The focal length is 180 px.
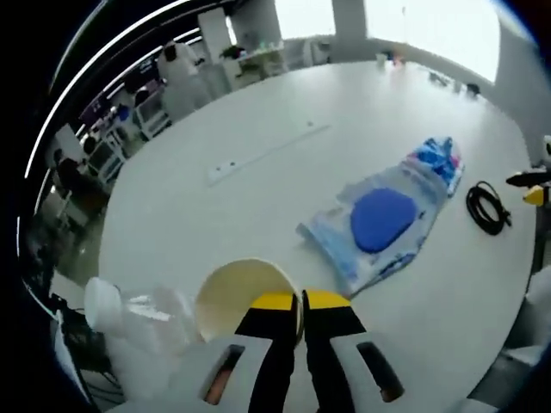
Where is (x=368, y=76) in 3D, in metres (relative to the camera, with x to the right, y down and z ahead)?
(0.343, -0.619, 0.610)

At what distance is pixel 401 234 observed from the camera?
0.691 feet

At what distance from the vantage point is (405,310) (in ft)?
0.536

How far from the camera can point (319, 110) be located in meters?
0.431

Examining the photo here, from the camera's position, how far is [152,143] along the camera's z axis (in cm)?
58.3

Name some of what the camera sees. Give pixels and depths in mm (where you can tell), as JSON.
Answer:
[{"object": "big bright window", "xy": [431, 25]}, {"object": "paper cup", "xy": [234, 290], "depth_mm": 106}, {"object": "big white tabletop", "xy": [258, 198], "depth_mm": 290}]

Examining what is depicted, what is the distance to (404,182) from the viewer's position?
0.243 meters

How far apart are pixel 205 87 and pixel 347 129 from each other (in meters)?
0.984

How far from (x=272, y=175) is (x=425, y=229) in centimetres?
26.2

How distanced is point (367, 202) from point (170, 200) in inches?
15.10

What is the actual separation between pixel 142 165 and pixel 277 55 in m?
2.582

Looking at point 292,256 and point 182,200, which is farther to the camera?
point 182,200

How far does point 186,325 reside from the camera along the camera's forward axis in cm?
9.2

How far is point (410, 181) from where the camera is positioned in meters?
0.240

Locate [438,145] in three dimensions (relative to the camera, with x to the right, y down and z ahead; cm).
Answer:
(30.8, -14.1, 27.9)

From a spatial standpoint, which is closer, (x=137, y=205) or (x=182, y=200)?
(x=182, y=200)

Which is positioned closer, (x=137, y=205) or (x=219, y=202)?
(x=219, y=202)

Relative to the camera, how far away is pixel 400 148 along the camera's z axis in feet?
1.015
